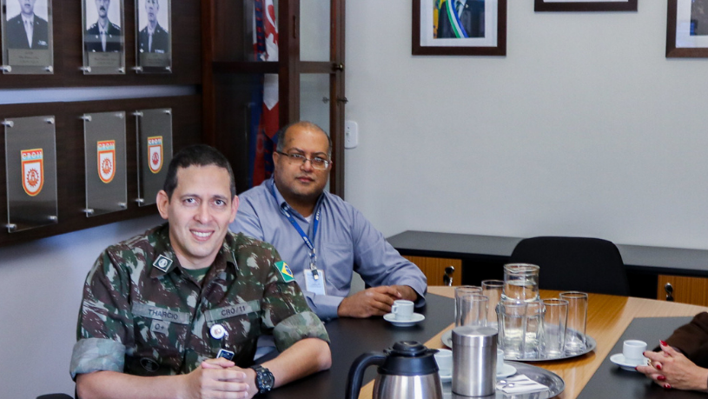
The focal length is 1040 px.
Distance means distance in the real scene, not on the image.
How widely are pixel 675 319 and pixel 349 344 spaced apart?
38.9 inches

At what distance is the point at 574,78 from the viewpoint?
14.6ft

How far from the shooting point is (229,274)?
8.34 ft

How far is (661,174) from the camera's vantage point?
438cm

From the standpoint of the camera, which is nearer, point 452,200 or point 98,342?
point 98,342

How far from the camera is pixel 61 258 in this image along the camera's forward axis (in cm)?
359

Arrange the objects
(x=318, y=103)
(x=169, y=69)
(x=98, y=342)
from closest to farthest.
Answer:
(x=98, y=342) → (x=169, y=69) → (x=318, y=103)

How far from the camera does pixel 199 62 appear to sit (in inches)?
163

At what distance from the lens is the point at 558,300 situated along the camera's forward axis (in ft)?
8.37

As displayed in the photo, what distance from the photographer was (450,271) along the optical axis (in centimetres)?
431

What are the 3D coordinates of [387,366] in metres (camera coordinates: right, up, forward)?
(0.06, -0.31, 1.92)

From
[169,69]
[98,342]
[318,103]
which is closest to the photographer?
[98,342]

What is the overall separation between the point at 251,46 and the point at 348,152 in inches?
31.0

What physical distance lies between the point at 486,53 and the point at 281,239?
155 centimetres

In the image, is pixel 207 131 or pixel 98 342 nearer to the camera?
pixel 98 342

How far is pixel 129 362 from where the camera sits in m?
2.45

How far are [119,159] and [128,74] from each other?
0.30 metres

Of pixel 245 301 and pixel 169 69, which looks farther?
pixel 169 69

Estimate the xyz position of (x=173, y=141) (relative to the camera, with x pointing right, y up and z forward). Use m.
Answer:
(-0.69, 0.22, 4.00)

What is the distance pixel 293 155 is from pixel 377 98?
1.36m

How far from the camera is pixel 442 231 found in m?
4.79

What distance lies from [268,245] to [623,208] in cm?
225

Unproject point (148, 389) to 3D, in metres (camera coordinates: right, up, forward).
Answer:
(-0.43, -0.40, 2.16)
